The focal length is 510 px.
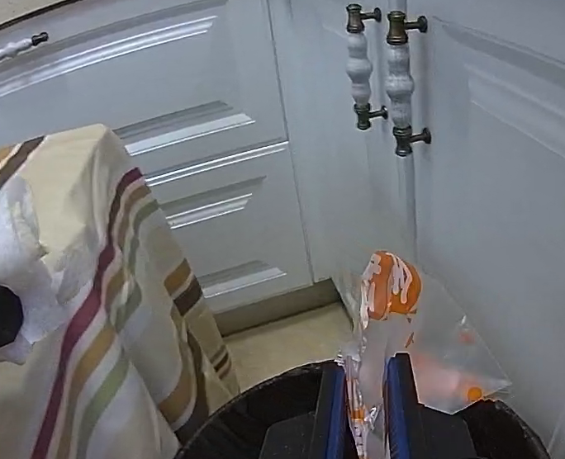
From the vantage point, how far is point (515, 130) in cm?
26.9

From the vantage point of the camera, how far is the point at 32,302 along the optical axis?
0.15 meters

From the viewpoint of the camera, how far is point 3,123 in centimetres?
69.3

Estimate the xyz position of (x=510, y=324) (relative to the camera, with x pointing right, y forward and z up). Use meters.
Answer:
(0.160, 0.329, -0.068)

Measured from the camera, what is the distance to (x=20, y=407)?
8.62 inches

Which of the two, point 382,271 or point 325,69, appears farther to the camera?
point 325,69

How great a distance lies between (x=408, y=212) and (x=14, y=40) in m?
0.60

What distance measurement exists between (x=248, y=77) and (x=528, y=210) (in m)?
0.57

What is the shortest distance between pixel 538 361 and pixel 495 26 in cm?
22.0

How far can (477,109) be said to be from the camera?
0.30 meters

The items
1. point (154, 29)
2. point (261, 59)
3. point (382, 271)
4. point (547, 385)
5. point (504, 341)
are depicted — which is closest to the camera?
point (382, 271)

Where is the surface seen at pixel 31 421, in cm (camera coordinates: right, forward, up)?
(-13.2, 22.4, -9.4)

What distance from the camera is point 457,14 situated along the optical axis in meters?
0.29

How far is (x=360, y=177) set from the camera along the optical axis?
0.60 metres

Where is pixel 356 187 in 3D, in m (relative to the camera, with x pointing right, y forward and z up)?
(0.091, 0.626, 0.052)

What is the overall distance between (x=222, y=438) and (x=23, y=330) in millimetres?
247

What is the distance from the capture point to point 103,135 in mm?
439

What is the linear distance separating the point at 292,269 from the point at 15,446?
31.11 inches

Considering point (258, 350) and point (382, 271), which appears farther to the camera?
point (258, 350)

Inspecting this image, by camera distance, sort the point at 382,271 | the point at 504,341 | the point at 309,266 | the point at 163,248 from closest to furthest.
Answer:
the point at 382,271 < the point at 504,341 < the point at 163,248 < the point at 309,266

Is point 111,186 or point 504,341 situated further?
point 111,186

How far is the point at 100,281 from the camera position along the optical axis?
0.31 meters

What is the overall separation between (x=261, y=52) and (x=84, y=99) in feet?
0.92
